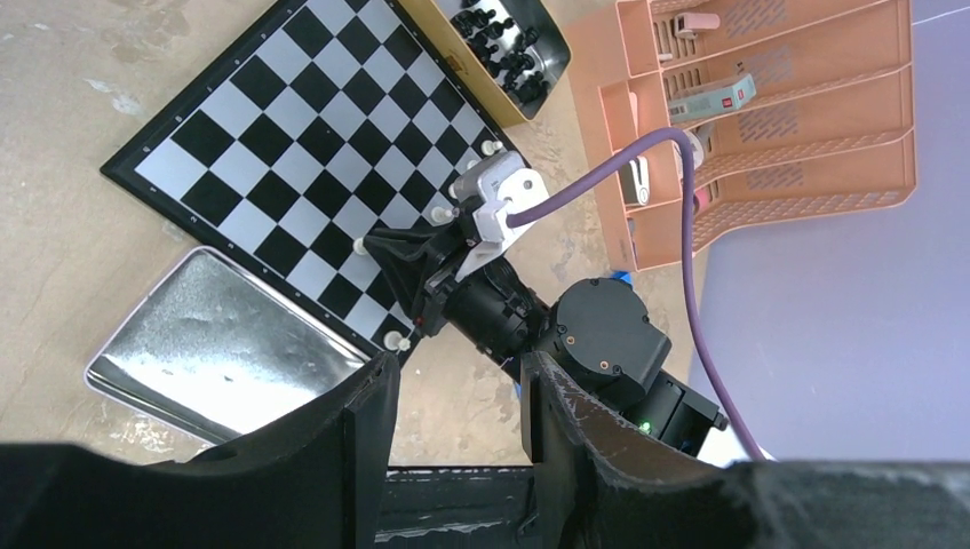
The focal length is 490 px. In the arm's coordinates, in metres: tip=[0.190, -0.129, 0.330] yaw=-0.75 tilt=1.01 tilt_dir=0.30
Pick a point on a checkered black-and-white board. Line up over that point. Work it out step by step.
Checkered black-and-white board: at (311, 145)
Where the gripper would land: (235, 305)
Error right in the image ≈ 0.054 m
Error up in the image ≈ 0.134 m
Image right, in the arm's axes = (cos(yaw), sin(yaw)) = (cos(-0.75), sin(-0.75)) = (0.732, -0.682)
Image up, in the arm's axes = (-sin(yaw), cos(yaw)) = (0.682, 0.732)
Move = error right × image right + error up × image up = 0.054 × (0.732, -0.682) + 0.134 × (0.682, 0.732) = (0.131, 0.061) m
Target = tip + move = (0.190, -0.129) + (0.131, 0.061) = (0.321, -0.068) m
Length of the move = √(0.131² + 0.061²) = 0.145 m
Lined up before moving (within 0.02 m)? 0.145 ≥ 0.02, so no
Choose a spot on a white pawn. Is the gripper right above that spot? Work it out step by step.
White pawn: at (392, 336)
Where the gripper would land: (235, 305)
Error right in the image ≈ 0.133 m
Error up in the image ≈ -0.032 m
Image right, in the arm's axes = (cos(yaw), sin(yaw)) = (cos(-0.75), sin(-0.75)) = (0.732, -0.682)
Image up, in the arm's axes = (-sin(yaw), cos(yaw)) = (0.682, 0.732)
Move = error right × image right + error up × image up = 0.133 × (0.732, -0.682) + (-0.032) × (0.682, 0.732) = (0.076, -0.114) m
Target = tip + move = (0.190, -0.129) + (0.076, -0.114) = (0.266, -0.243) m
Length of the move = √(0.076² + (-0.114)²) = 0.137 m
Lined up (within 0.02 m)? 0.137 ≥ 0.02, so no
